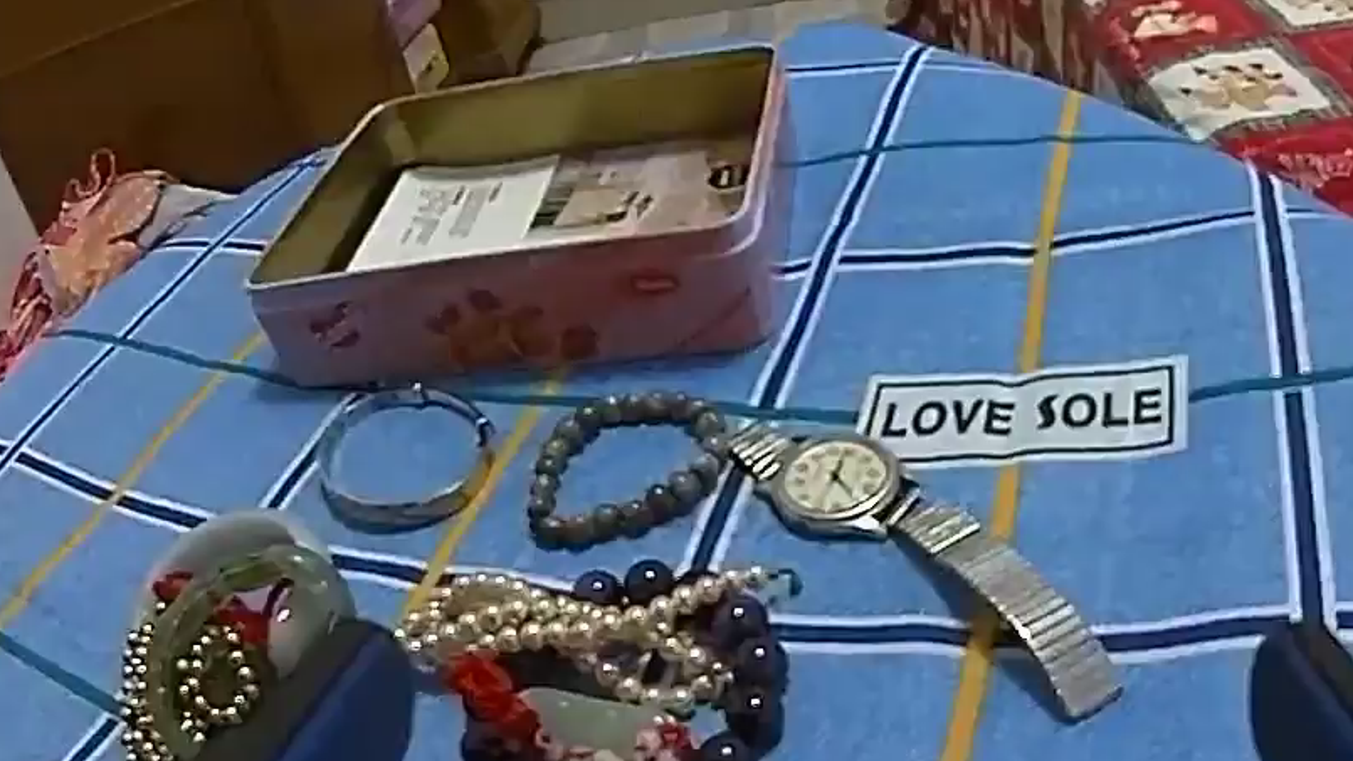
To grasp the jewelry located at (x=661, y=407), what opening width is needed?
The width of the jewelry located at (x=661, y=407) is 6.3 centimeters.
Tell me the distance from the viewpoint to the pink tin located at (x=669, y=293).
The z-distance from the camera to the pink tin located at (x=669, y=293) is 33.7 centimeters.
